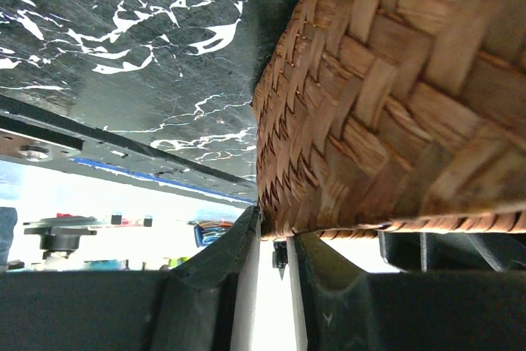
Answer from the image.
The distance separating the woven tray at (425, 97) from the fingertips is 95 millimetres.
